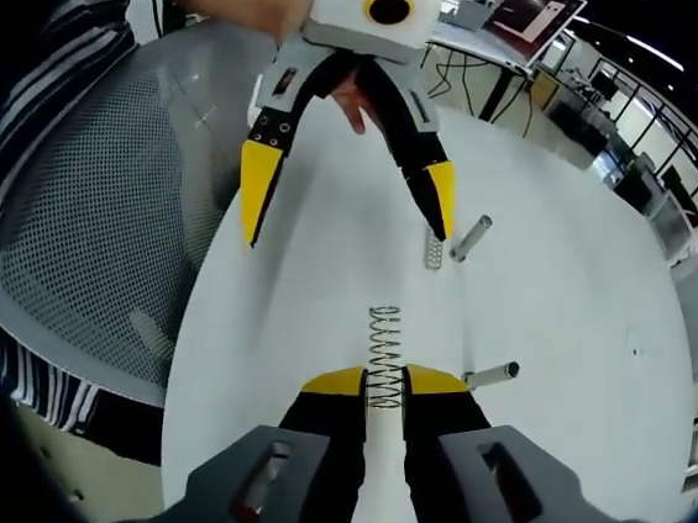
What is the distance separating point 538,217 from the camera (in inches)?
12.02

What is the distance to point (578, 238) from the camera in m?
0.304

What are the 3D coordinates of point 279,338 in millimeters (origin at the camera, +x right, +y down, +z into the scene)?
(-51, 56, 182)

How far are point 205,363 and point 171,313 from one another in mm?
61

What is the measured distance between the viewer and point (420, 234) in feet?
0.823

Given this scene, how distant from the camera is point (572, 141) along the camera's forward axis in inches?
115.31

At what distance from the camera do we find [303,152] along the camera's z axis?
0.292 m

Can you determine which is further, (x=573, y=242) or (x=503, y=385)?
(x=573, y=242)

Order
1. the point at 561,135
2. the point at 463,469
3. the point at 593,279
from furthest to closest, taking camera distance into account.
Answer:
the point at 561,135
the point at 593,279
the point at 463,469

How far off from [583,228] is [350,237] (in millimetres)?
421

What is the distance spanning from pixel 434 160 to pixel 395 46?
0.079 metres

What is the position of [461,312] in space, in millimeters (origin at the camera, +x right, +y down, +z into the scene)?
(98, 46, 212)

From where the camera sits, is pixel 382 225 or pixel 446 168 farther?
pixel 382 225

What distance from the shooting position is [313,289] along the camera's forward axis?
20.6cm

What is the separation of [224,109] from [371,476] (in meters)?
0.375

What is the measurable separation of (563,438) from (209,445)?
0.314 metres

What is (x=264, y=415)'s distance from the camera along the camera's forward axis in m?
0.151

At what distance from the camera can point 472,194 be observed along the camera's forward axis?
0.300 m

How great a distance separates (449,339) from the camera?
0.648 ft

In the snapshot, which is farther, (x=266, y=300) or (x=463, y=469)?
(x=266, y=300)

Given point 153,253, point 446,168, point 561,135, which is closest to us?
point 446,168

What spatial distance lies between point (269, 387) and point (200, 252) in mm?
149

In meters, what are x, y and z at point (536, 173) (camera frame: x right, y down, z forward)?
(0.347, -0.166, 0.378)
